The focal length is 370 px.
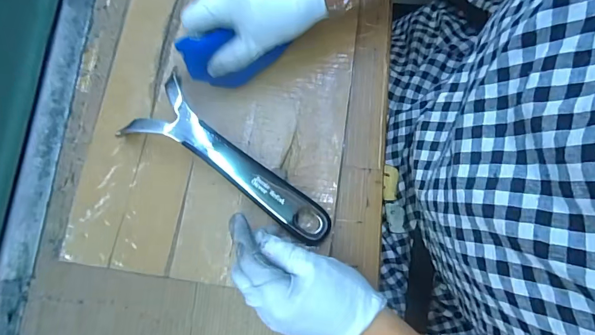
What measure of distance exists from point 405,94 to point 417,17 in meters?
0.117

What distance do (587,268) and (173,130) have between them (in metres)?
0.299

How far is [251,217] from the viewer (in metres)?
0.353

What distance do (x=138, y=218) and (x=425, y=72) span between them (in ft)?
1.080

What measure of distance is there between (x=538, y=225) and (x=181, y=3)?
14.97 inches

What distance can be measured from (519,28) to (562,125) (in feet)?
0.214

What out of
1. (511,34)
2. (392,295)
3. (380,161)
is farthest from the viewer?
(392,295)

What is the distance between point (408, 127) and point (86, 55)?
0.343 meters

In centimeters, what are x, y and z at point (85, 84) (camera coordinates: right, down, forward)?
(-21.6, -8.4, 38.2)

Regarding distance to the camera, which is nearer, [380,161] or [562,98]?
[562,98]

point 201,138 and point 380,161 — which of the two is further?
point 380,161

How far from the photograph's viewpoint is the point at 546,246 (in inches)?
7.12

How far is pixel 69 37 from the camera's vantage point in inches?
15.31

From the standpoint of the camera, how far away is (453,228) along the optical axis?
0.799ft

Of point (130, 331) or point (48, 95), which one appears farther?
point (48, 95)

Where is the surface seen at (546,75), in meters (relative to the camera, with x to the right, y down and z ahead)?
(0.128, -0.047, 0.193)

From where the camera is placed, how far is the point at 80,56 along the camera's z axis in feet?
1.274

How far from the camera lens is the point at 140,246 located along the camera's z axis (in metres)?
0.346

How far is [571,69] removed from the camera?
184 mm

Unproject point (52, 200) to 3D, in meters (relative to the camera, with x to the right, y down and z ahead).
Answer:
(-0.235, 0.031, 0.360)

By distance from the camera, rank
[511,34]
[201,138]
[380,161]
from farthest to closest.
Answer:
1. [380,161]
2. [201,138]
3. [511,34]

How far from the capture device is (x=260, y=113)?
0.372m

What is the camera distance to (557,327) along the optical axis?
0.183 meters
